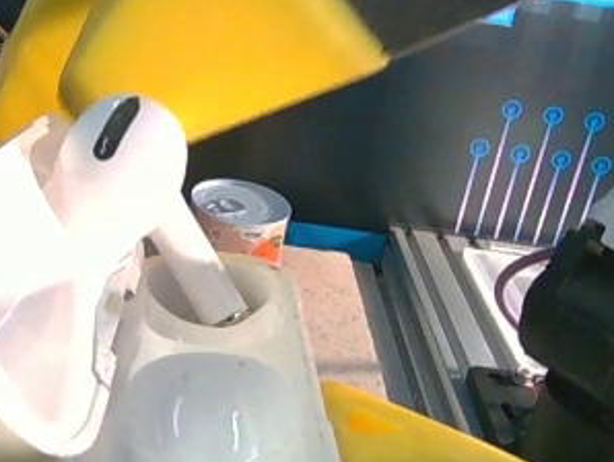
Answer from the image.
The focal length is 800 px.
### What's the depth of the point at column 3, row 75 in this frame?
The camera is 14.7 cm from the point at column 3, row 75.

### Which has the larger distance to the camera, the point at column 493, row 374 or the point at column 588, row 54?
The point at column 588, row 54 is further.

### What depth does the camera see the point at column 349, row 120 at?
I'd estimate 71.7 cm.

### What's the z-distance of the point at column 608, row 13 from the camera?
Looks like 69.4 cm.

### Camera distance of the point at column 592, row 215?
Approximately 42.7 cm.

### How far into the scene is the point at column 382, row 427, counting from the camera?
8.2 cm.

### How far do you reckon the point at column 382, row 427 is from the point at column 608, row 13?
Looks like 68.9 cm.

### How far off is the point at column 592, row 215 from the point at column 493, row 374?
Just about 17.4 cm.

